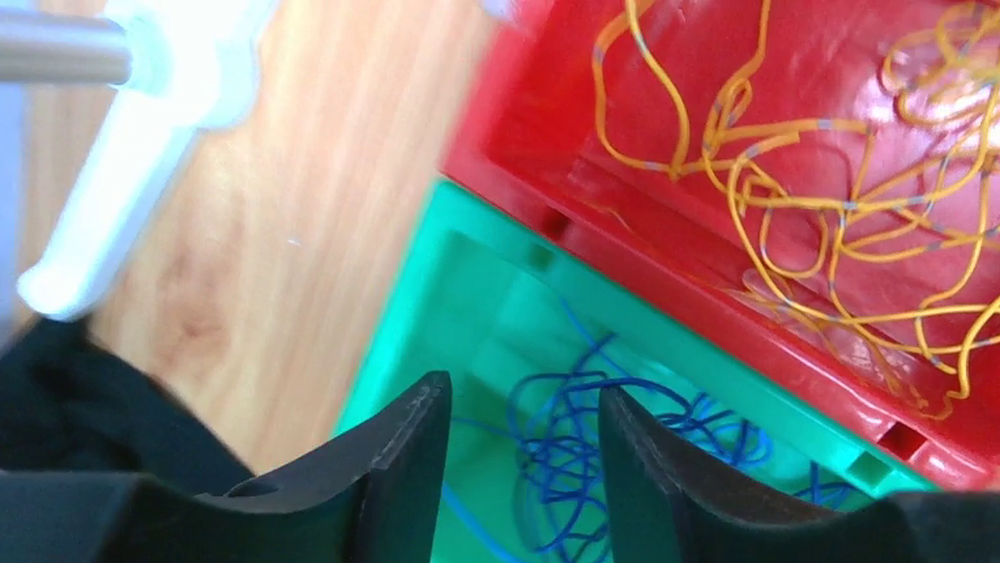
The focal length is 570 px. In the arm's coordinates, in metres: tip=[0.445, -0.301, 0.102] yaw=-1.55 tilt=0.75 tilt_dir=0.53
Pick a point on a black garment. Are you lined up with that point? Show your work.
Black garment: pixel (64, 410)
Where the gripper would land, going straight down: (608, 325)
Error right in the image ≈ -0.331 m
Error up in the image ≈ -0.086 m
Image right, in the arm's axes = (cos(yaw), sin(yaw)) = (cos(-1.55), sin(-1.55)) = (0.021, -1.000)
Image up, in the arm's axes = (-sin(yaw), cos(yaw)) = (1.000, 0.021)
Move = error right * image right + error up * image up = -0.331 * (0.021, -1.000) + (-0.086) * (1.000, 0.021) = (-0.093, 0.329) m
Goal = tip + move = (0.445, -0.301) + (-0.093, 0.329) = (0.352, 0.028) m
Length of the move = sqrt((-0.093)^2 + 0.329^2) = 0.342 m
Lined up (within 0.02 m)? 0.342 >= 0.02, so no
